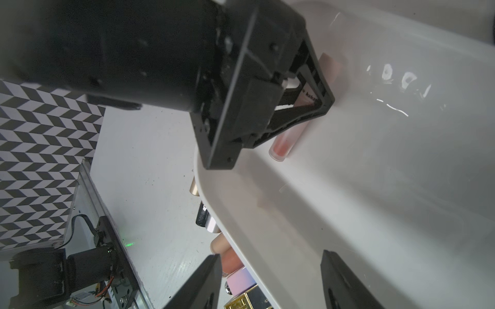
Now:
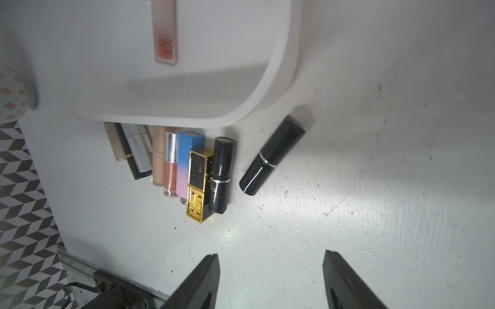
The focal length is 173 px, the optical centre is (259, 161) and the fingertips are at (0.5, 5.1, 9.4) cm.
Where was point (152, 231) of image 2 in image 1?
[175, 253]
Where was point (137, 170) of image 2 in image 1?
[202, 218]
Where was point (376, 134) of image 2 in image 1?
out of view
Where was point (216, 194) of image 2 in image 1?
out of view
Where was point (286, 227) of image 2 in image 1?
out of view
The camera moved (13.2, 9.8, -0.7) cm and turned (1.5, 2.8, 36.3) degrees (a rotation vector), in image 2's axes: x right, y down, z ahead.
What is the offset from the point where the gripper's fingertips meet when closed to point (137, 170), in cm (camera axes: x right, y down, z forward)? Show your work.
Same point in image 1: (202, 218)
Lens distortion: small
Corrected for the turn = (202, 218) rotated by (-1.5, -2.8, -36.3) degrees = (240, 249)
Shift in x = 240 - 137 = 103 px
Pixels from centre = 240 - 259 = -19 px
Depth = (focal length * move right - pixels from centre * move ahead) / shift = (173 * 13.2 - (-19) * (-0.7)) / 103 = (2283.6 - 13.3) / 103 = 2270.3 / 103 = 22.0 cm
Right of the camera ~ -15.8 cm
Down from the camera ~ 1.1 cm
From the fingertips = (right, down, depth) - fingertips = (-15.8, 1.1, 22.0) - (0.5, 5.1, 9.4) = (-16.3, -4.0, 12.6) cm
Between the fingers? no
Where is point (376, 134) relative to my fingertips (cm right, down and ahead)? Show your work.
Same point in image 1: out of view, so can't triangulate
Estimated depth ~ 12.9 cm
Right of the camera ~ 8.6 cm
Down from the camera ~ -1.9 cm
From the fingertips = (right, down, depth) - fingertips = (8.6, -1.9, 12.9) - (0.5, 5.1, 9.4) = (8.1, -7.0, 3.5) cm
Between the fingers? no
